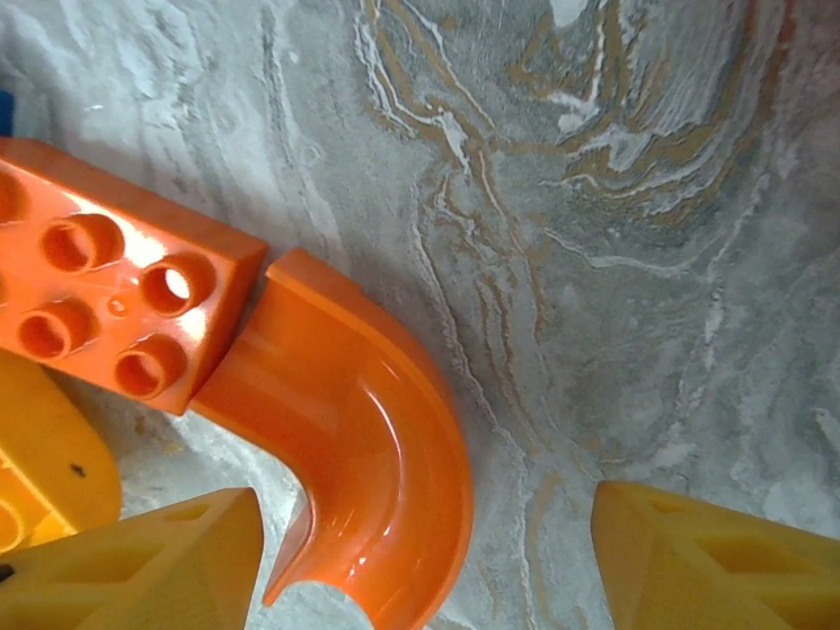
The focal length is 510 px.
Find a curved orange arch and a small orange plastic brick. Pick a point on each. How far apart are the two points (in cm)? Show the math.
Curved orange arch: pixel (324, 383), depth ≈ 9.8 cm
Small orange plastic brick: pixel (126, 285), depth ≈ 8.4 cm
Gap in the image plane ≈ 3.5 cm
Depth gap = 9.8 - 8.4 = 1.4 cm
Distance = √(gap in the image plane² + depth gap²) = √(3.5² + 1.4²) = 3.8 cm
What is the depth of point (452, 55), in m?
0.092
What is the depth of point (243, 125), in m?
0.095
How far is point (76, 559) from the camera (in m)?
0.067
